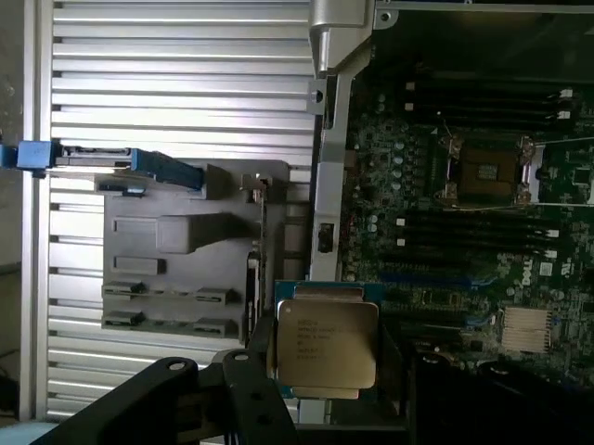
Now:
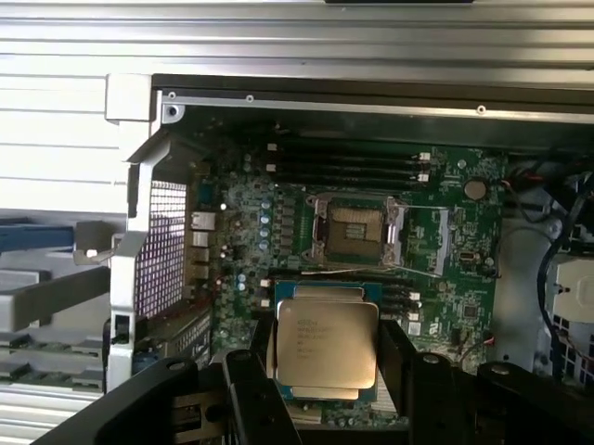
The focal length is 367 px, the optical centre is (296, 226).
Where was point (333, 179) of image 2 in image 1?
[467, 120]
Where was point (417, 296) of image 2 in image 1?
[556, 233]
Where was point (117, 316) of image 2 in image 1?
[322, 224]
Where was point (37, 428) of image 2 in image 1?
hidden
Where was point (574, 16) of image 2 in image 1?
out of view
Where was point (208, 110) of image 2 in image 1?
[409, 22]
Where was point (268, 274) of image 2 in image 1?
[398, 216]
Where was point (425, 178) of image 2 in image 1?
[567, 115]
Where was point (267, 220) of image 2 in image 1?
[401, 160]
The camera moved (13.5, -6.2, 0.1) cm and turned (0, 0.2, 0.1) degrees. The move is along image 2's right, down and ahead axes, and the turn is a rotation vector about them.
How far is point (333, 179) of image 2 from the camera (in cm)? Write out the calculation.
In image 1: (467, 120)
Lens distortion: small
Without the rotation = (467, 120) rotated by (0, -0.2, -0.1) degrees = (465, 120)
Shift in x = 465 - 333 = 132 px
Pixels from centre = 465 - 296 = 169 px
Depth = (focal length × move right - pixels from centre × move ahead) / shift = (367 × 13.5 - 169 × 0.1) / 132 = (4954.5 - 16.9) / 132 = 4937.6 / 132 = 37.4 cm
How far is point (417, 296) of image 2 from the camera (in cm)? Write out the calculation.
In image 1: (556, 233)
Lens distortion: small
Without the rotation = (556, 233) rotated by (0, -0.2, -0.1) degrees = (554, 233)
Shift in x = 554 - 417 = 137 px
Pixels from centre = 554 - 296 = 258 px
Depth = (focal length × move right - pixels from centre × move ahead) / shift = (367 × 13.5 - 258 × 0.1) / 137 = (4954.5 - 25.8) / 137 = 4928.7 / 137 = 36.0 cm
